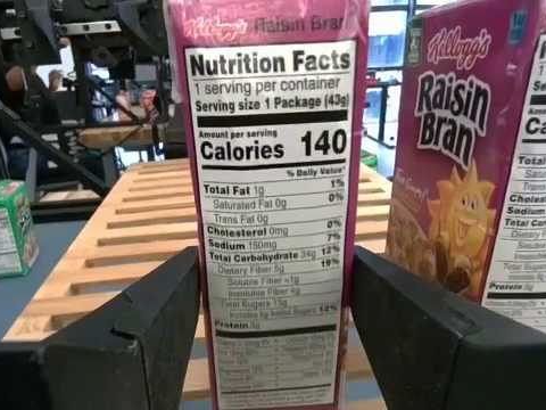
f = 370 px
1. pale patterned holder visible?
no
2. Where in the image can you see a pink box?
(266, 205)
3. Need depth of the surface at (370, 300) from the camera. In centimetres, please. Digits only.
9.5
